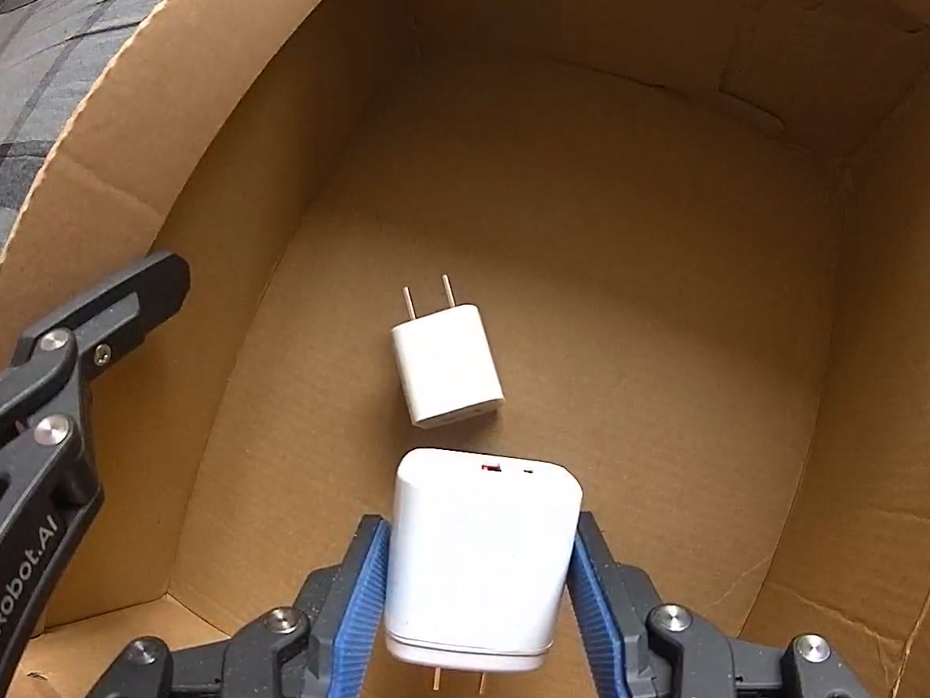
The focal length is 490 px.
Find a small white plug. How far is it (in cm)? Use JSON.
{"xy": [448, 367], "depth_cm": 13.7}
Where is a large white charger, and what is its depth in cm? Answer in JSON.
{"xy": [478, 564], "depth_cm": 9.7}
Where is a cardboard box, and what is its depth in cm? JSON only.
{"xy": [883, 367], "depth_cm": 11.1}
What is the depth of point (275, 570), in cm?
16.1
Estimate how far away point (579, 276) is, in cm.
16.0
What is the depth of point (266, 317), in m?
0.171
